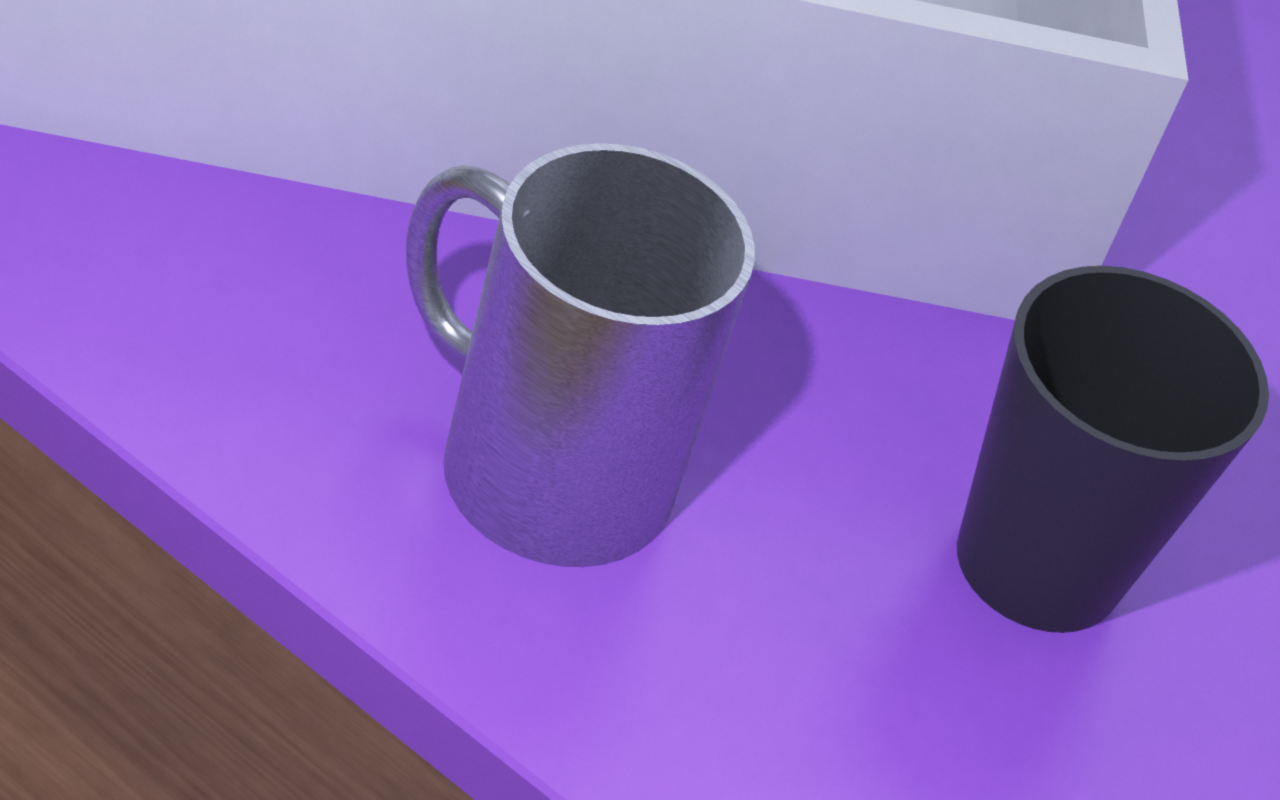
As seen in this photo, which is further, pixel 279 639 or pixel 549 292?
pixel 279 639

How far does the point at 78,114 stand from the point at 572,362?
0.788 ft

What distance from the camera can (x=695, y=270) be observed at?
817 millimetres

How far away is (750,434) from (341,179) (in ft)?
0.560

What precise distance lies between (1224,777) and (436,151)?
13.23 inches

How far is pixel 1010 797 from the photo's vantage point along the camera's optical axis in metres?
0.803

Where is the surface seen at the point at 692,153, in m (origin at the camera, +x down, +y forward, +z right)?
(-0.085, 0.903, 0.018)

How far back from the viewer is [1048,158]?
2.939 feet

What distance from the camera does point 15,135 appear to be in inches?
35.75

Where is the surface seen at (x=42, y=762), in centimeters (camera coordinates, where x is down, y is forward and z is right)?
(22.7, 164.8, -37.4)

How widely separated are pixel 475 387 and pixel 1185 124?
1.250ft

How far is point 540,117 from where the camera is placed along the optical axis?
0.895 meters

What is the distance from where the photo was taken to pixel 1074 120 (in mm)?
883

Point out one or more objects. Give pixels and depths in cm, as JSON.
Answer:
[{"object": "cup", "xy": [1079, 484], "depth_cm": 79.2}]

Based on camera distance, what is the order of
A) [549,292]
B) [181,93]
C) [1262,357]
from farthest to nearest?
[1262,357] > [181,93] > [549,292]

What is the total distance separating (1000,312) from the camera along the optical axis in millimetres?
949

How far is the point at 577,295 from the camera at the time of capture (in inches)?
33.20

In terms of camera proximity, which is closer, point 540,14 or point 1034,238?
point 540,14
